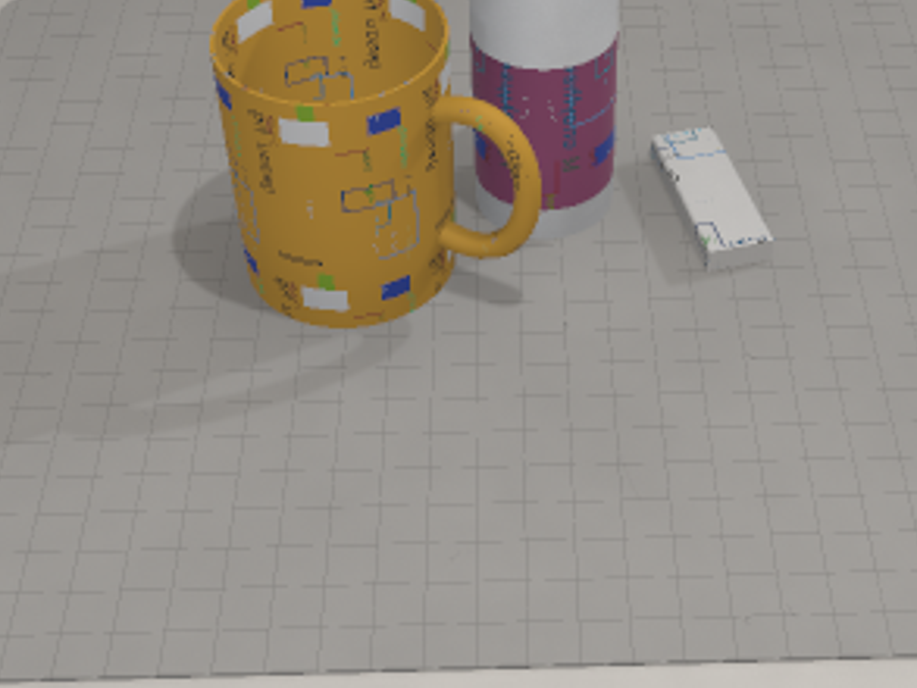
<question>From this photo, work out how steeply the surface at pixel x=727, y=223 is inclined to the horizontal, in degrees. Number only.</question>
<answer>0</answer>
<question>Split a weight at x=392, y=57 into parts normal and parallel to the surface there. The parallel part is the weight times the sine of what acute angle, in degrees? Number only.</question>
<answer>90</answer>
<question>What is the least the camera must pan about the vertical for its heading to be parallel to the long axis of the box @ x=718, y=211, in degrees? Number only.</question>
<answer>11</answer>
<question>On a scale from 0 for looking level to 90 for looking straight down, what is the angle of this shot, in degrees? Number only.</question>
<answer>45</answer>
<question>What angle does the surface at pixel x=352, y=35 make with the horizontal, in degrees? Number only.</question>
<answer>90</answer>
